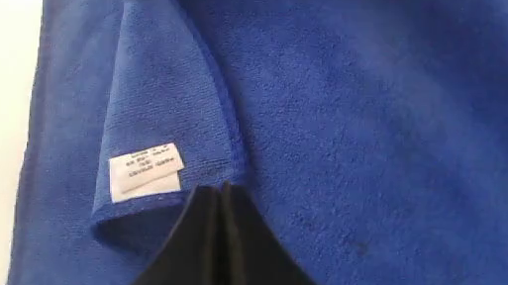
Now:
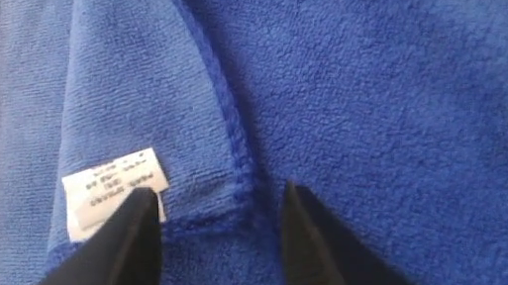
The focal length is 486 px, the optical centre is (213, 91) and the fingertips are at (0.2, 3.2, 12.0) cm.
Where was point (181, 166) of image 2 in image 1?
[194, 156]
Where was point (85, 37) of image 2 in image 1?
[129, 64]
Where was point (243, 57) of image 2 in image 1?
[240, 87]
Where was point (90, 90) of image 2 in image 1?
[130, 101]
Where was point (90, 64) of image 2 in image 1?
[132, 83]
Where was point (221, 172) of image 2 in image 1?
[223, 161]
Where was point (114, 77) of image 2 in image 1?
[149, 93]
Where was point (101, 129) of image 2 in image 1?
[136, 129]
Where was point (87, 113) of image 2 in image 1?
[127, 117]
